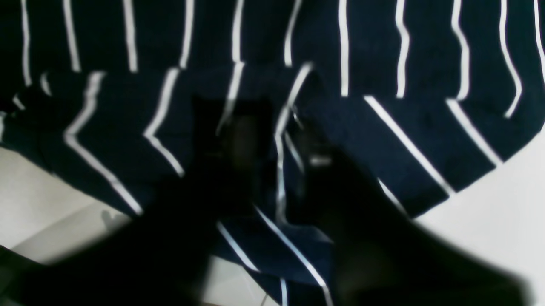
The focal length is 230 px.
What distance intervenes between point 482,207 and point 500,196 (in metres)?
0.013

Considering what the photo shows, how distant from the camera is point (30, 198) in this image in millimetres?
138

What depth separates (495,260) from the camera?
6.78 inches

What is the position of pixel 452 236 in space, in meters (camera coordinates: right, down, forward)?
(0.126, 0.058, 0.162)

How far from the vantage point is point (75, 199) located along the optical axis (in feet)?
0.455

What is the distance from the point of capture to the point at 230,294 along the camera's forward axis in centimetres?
17.2

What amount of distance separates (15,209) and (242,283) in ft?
0.494

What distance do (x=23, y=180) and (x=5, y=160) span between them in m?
0.014

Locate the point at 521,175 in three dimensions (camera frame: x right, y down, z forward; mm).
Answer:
(160, 15, 147)

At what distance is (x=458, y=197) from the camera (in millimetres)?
151

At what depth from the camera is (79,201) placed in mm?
139

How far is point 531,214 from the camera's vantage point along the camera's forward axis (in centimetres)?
15.9

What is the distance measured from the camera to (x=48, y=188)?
0.136 m

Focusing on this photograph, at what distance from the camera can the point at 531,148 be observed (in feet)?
0.460

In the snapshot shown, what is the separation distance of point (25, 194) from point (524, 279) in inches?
14.09

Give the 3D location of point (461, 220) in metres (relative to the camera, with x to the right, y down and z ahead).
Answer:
(0.128, 0.046, 0.158)
